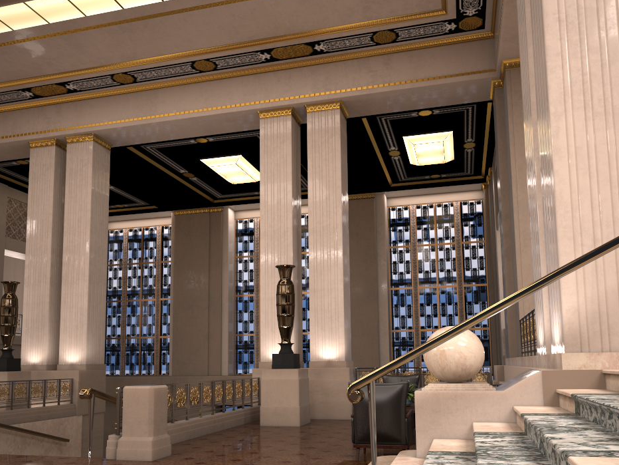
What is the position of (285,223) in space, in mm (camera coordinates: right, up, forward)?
(-483, 170, 12044)

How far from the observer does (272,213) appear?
1217cm

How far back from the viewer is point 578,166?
460 centimetres

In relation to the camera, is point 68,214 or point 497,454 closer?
point 497,454

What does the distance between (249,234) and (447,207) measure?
665 centimetres

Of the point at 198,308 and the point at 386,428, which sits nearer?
the point at 386,428

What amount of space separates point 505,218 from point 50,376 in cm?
994

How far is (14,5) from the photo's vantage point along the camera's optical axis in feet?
34.9

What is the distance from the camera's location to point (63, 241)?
13354 millimetres

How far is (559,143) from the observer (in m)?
4.68

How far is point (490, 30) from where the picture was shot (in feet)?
37.8

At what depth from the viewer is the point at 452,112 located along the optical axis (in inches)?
525

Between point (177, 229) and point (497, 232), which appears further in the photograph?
point (177, 229)

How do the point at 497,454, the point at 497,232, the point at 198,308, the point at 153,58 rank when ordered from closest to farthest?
the point at 497,454
the point at 153,58
the point at 497,232
the point at 198,308

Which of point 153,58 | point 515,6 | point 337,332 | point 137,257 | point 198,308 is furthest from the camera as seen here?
point 137,257

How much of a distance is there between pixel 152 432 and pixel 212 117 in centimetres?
816

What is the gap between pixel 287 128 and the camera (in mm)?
12481

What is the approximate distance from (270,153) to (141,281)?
10486 mm

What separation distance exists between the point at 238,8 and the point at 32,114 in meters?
6.27

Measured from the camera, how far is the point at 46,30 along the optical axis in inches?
448

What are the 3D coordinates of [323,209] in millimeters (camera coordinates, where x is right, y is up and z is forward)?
(286, 459, 11902)

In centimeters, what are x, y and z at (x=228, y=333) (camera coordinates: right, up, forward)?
(-269, -332, 1904)

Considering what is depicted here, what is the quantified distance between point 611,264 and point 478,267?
45.9 ft
